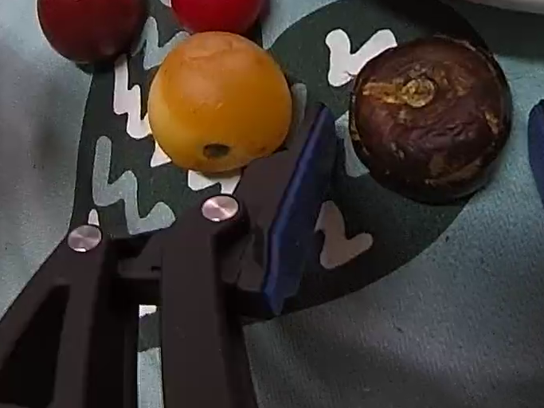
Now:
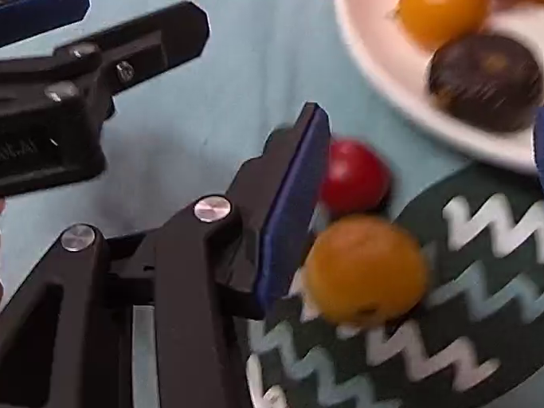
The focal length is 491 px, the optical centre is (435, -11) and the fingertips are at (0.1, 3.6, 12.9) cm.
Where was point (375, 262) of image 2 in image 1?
[228, 83]
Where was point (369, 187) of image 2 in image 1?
[239, 4]
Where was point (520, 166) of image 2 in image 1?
out of view
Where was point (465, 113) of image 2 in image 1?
out of view
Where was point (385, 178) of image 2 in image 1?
out of view
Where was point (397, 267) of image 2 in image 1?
[255, 94]
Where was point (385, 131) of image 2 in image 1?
out of view
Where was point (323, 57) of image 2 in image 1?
out of view
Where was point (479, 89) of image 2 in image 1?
out of view
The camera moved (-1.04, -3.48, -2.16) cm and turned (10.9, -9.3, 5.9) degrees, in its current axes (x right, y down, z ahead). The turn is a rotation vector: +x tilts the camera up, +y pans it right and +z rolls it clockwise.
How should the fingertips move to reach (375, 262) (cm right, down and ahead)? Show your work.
Match in image 1: (228, 83)
Lens distortion: too large to triangulate
Depth: about 12.9 cm
Right of the camera: about -1.8 cm
Down from the camera: about 8.1 cm
Offset = (right, down, depth) - fingertips = (-1.8, 8.1, 12.9) - (0.1, 3.6, 12.9) = (-1.9, 4.5, 0.0) cm
If I closed now, would that point be between the fingertips? no
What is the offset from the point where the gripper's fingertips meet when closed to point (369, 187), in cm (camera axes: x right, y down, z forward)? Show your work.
Match in image 1: (239, 4)
Lens distortion: too large to triangulate
Depth: about 16.3 cm
Right of the camera: about -2.3 cm
Down from the camera: about 7.0 cm
Offset = (right, down, depth) - fingertips = (-2.3, 7.0, 16.3) - (0.1, 3.6, 12.9) = (-2.4, 3.4, 3.4) cm
If I closed now, would that point be between the fingertips? no
